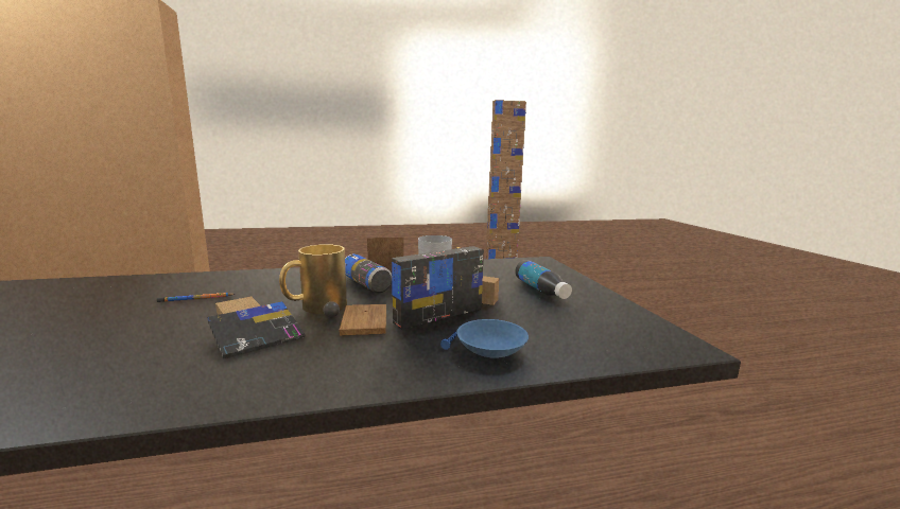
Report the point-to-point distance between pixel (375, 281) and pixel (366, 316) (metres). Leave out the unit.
0.134

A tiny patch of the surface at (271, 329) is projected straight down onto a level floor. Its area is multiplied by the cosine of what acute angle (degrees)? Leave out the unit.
13

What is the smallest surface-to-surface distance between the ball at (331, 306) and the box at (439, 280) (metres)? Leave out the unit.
0.097

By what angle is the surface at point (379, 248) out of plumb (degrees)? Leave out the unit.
0

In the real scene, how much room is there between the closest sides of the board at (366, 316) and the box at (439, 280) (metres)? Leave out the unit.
0.011

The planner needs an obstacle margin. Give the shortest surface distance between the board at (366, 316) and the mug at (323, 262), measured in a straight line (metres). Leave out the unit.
0.010

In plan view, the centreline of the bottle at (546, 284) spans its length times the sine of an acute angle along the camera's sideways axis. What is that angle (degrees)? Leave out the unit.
21

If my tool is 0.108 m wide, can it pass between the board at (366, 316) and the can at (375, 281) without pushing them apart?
no

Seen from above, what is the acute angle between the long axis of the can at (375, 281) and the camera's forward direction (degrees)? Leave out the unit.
38

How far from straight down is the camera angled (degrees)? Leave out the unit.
76

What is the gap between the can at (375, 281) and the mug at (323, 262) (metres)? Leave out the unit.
0.051

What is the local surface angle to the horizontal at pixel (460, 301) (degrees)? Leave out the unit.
90

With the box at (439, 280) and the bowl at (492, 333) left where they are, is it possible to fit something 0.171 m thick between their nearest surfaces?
no

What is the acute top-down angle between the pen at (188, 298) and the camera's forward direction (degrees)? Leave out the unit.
71

